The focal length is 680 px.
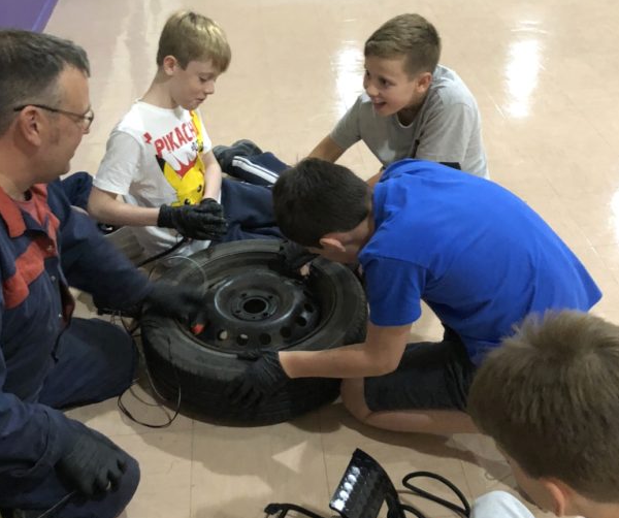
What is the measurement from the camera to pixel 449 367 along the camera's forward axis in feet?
6.77

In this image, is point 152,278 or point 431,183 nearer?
point 431,183

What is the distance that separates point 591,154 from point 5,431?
9.43ft

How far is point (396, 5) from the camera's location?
16.4 feet

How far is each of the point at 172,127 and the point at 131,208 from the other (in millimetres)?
331

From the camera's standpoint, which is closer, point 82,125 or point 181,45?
point 82,125

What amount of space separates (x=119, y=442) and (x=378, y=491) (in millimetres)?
925

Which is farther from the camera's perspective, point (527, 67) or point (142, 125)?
point (527, 67)

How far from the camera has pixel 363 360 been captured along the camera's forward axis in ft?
6.17

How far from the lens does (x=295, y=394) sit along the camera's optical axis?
6.94 feet

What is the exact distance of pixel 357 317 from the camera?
7.34 feet

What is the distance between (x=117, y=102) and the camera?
3992mm

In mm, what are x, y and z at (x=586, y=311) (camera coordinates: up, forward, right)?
(-143, 1888, 760)

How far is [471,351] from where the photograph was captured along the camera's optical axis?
77.4 inches

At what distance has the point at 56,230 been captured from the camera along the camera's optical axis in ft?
6.29

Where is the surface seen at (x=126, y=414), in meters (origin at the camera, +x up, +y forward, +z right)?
(-0.52, 2.25, -0.61)

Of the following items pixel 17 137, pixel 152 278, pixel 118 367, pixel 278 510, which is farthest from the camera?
pixel 152 278

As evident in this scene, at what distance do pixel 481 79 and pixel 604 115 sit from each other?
74 cm

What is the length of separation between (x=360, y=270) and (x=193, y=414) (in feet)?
2.72

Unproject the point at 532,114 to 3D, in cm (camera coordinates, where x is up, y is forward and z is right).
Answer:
(78, 371, 120)

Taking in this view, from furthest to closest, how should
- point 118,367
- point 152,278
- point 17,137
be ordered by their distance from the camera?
1. point 152,278
2. point 118,367
3. point 17,137

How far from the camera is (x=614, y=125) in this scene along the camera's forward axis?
11.7 ft

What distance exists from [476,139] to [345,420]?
112 cm
